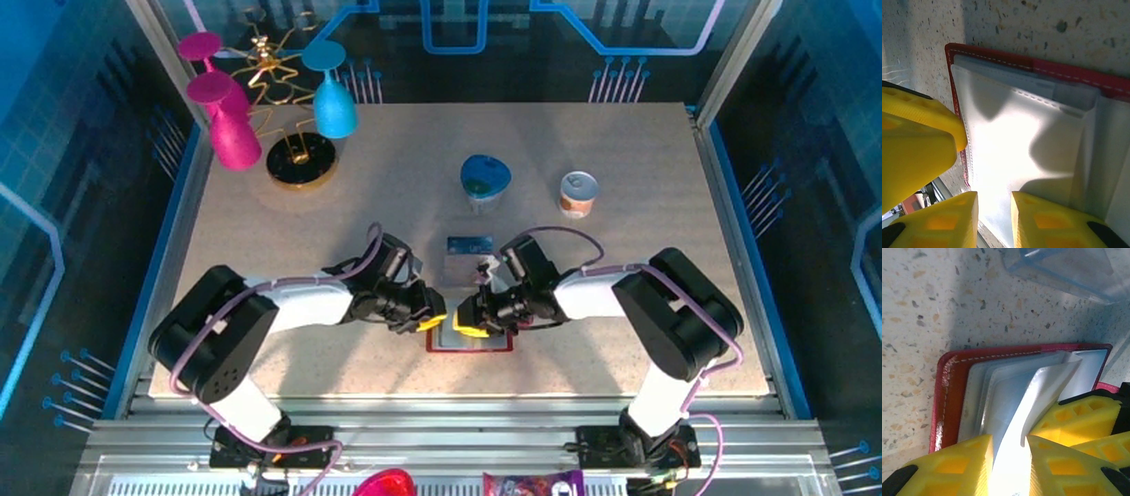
Q: How far do I need to slide sideways to line up with the grey strip at (1073, 95)?
A: Right by 23 mm.
Q: I'm the arm. In my wrist camera, how far is the card holder at (1068, 77) above or below where I'm pointing?
A: Up by 59 mm.
Q: Is the gripper to the left of the card holder at (1068, 77) in the image?
A: Yes.
